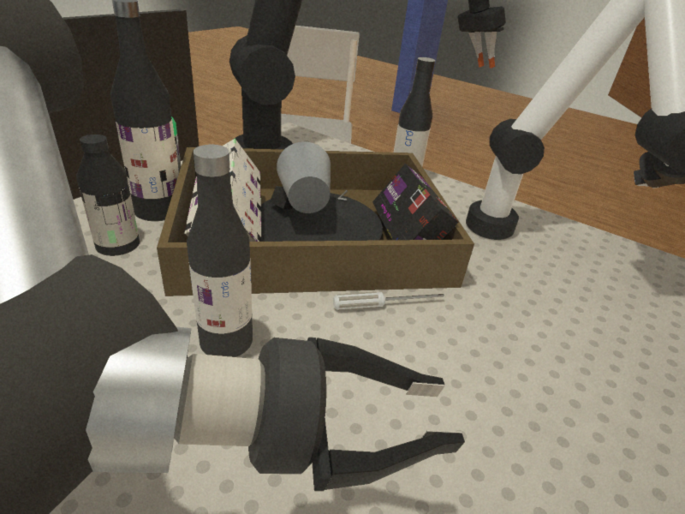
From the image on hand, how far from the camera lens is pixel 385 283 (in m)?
0.625

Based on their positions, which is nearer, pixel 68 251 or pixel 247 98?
pixel 68 251

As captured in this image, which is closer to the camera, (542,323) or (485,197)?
(542,323)

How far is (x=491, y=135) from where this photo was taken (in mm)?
728

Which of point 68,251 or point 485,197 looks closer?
point 68,251

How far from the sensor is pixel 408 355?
0.535 meters

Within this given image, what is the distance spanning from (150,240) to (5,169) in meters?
0.423

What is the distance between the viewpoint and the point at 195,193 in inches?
25.53

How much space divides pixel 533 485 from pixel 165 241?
0.468m

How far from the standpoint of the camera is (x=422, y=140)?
83.9 cm

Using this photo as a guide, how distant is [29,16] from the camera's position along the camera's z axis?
0.344 metres

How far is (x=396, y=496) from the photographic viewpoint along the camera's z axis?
39.9 cm

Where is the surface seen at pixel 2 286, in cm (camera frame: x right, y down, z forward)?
(-16.8, 1.5, 22.5)

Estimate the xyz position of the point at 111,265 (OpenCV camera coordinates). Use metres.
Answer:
(-0.125, 0.004, 0.248)

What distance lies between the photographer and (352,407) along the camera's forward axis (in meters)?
0.470

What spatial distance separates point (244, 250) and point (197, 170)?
3.48 inches

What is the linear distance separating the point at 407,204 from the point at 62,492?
0.562m
